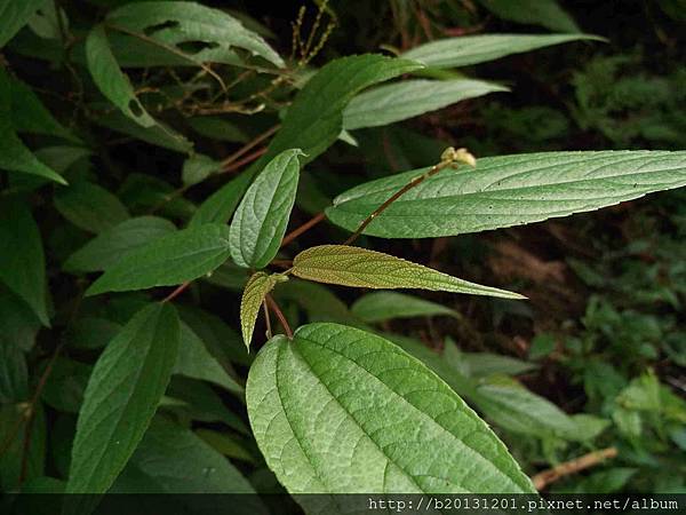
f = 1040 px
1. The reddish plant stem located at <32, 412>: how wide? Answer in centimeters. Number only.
0.3
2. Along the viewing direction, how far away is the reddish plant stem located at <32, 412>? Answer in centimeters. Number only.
43.0
